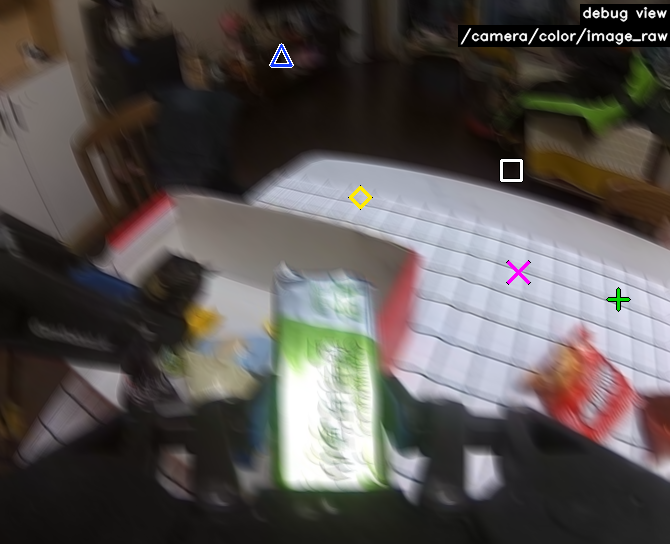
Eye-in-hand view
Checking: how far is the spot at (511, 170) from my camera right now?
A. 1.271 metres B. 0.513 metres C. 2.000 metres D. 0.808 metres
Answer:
C. 2.000 metres
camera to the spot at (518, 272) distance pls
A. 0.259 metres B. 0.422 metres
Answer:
B. 0.422 metres
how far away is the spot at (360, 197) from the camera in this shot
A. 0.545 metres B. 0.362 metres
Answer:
A. 0.545 metres
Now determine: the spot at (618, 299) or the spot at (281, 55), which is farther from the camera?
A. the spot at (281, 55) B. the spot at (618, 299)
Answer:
A. the spot at (281, 55)
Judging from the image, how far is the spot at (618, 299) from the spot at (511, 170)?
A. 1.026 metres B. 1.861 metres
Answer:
B. 1.861 metres
